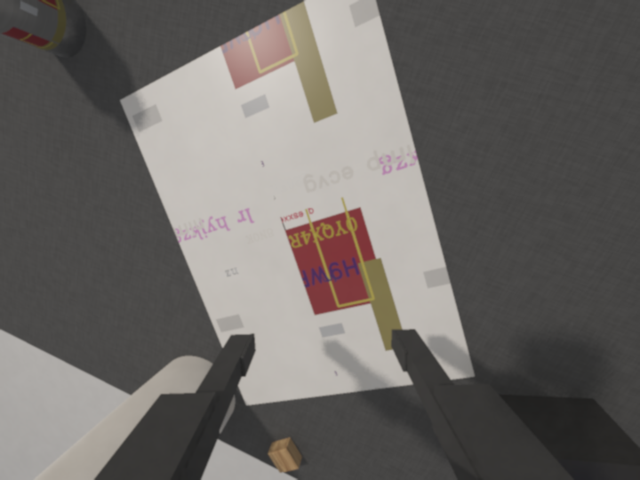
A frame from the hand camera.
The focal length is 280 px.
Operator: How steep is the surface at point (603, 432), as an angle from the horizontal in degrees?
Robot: 90
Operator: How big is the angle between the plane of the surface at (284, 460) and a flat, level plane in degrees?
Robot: 0
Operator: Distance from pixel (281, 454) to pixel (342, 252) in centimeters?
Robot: 20.5
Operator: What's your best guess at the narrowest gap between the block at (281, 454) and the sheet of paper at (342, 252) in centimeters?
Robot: 4.0
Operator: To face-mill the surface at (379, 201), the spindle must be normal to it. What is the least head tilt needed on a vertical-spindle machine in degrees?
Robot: 0
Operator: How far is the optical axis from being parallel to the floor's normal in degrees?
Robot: 18
